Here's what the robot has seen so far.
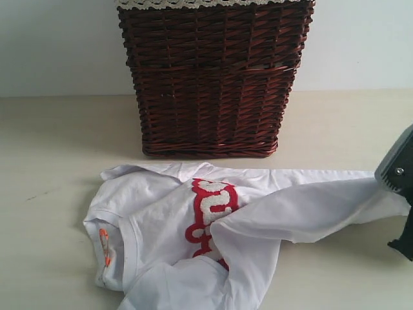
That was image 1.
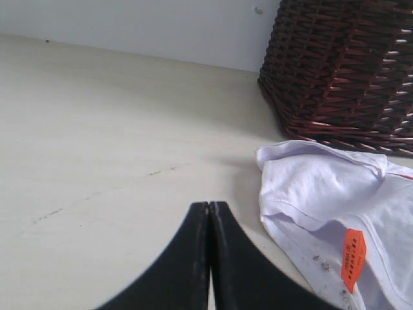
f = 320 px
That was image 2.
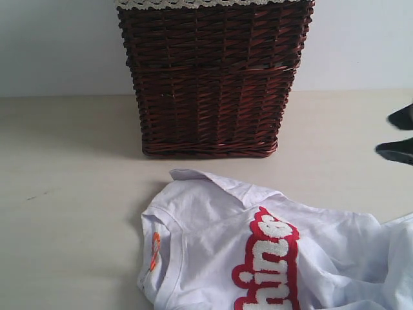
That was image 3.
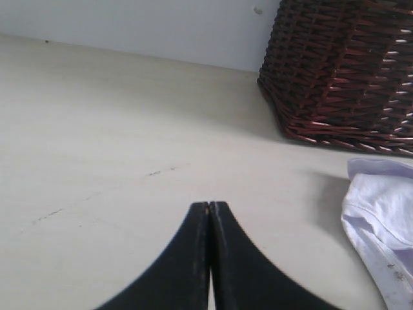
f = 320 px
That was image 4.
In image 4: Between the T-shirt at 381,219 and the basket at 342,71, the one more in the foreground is the T-shirt.
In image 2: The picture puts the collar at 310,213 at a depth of 0.365 m.
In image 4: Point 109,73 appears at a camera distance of 0.575 m.
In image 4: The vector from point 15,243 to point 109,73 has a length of 0.364 m.
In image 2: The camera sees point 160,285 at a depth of 0.067 m.
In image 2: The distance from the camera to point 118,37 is 0.649 m.
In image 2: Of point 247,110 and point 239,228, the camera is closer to point 239,228.
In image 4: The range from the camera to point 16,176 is 0.340 m.
